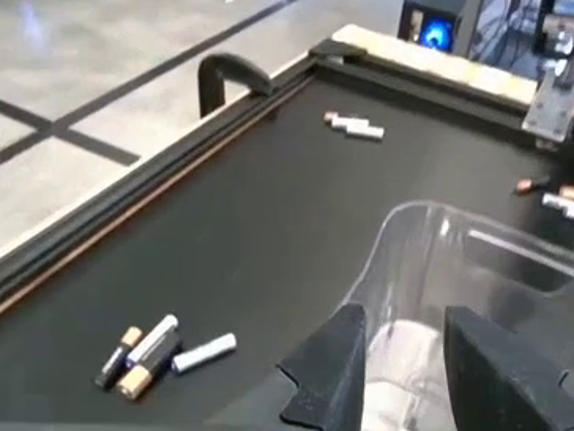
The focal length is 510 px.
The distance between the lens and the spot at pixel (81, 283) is 40.9 centimetres.
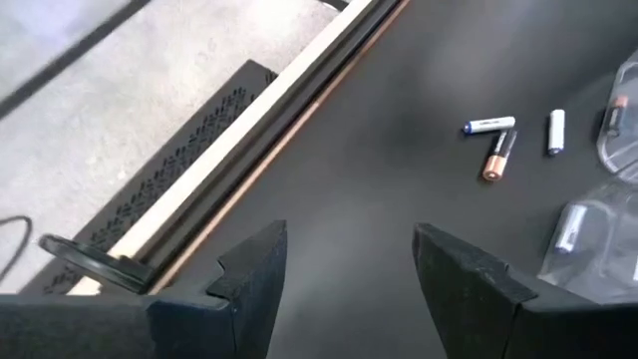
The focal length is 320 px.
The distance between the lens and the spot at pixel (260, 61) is 141.8 centimetres.
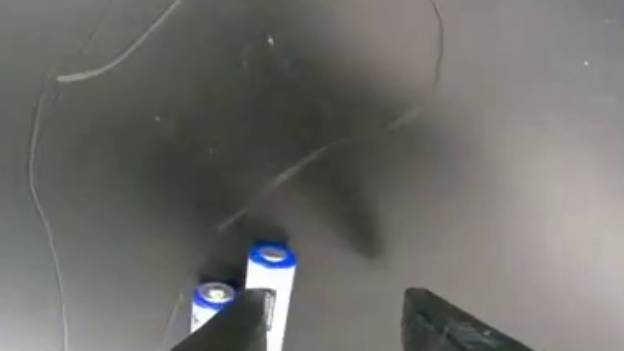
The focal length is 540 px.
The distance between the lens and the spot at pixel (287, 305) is 12.1 centimetres.
